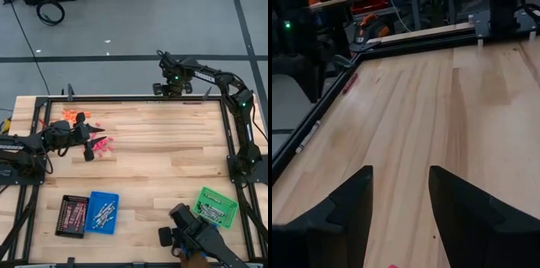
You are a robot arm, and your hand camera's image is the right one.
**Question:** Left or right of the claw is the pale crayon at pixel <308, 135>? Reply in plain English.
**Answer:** To bring the tool in line with the pale crayon at pixel <308, 135>, nudge it left.

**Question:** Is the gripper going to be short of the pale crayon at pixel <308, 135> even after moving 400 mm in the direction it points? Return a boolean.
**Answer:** False

